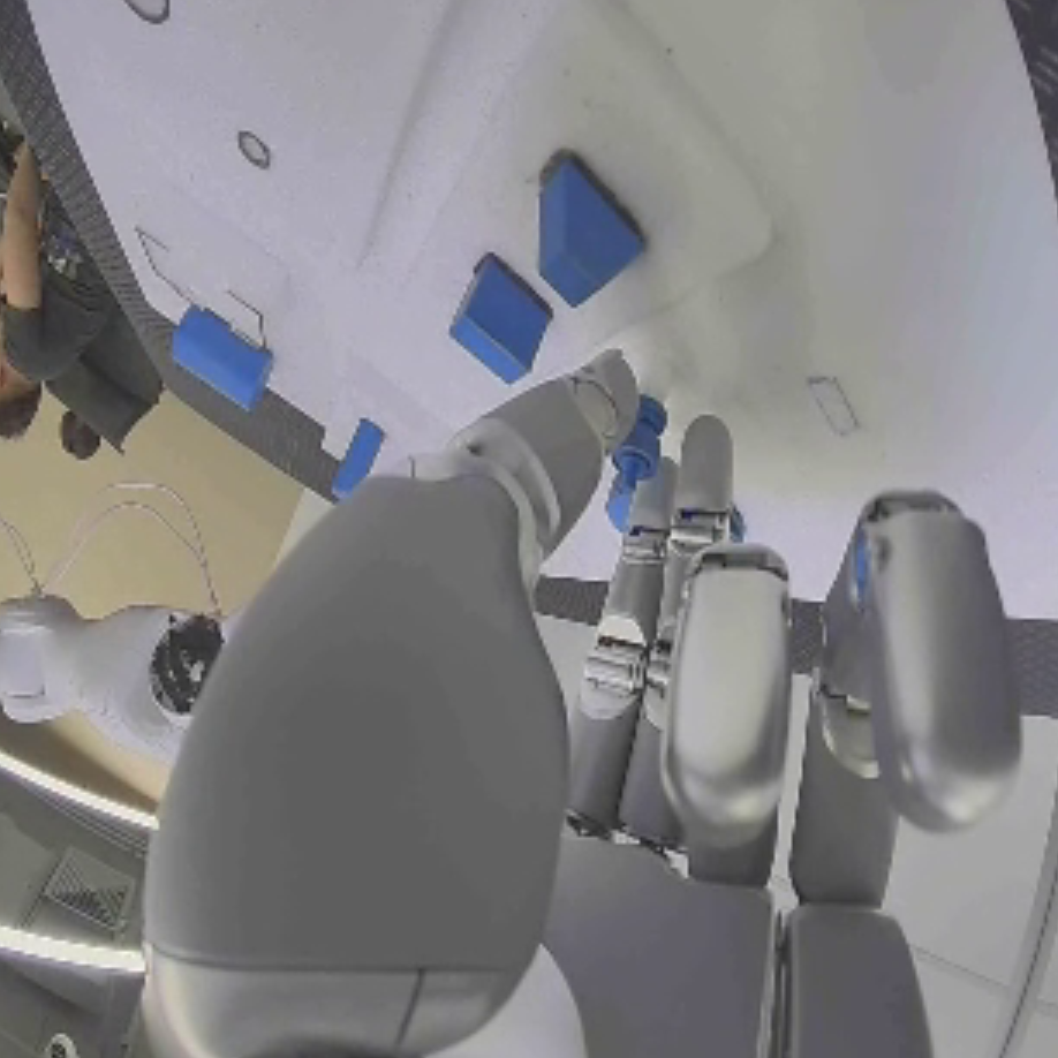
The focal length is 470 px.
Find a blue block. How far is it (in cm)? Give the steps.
Pixel: (503, 319)
Endpoints: (468, 292), (534, 348)
Apparent size = √((534 − 468)² + (348 − 292)²) = 87 px
Physical size ≈ 2.0 cm
Depth = focal length × physical size / apparent size = 470 × 2.0 / 87 = 10.8 cm
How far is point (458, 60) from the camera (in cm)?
7.0
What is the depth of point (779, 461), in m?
0.133
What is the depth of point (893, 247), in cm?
6.3
